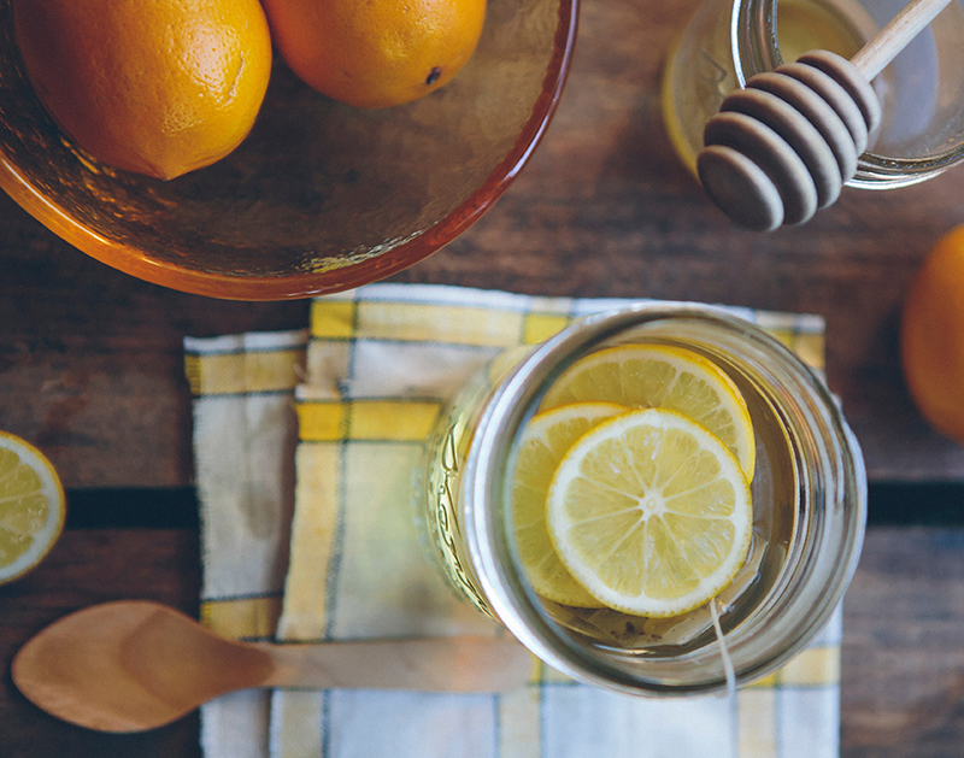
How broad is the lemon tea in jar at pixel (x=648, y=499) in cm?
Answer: 9.6 centimetres
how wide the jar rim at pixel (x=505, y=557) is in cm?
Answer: 8.8 centimetres
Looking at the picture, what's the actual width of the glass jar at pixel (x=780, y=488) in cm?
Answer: 9.3 centimetres
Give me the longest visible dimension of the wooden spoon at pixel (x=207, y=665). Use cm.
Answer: 16.1 centimetres
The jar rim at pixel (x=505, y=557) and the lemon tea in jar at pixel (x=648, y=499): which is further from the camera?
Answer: the lemon tea in jar
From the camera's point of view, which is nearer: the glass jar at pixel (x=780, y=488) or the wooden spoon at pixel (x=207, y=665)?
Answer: the glass jar
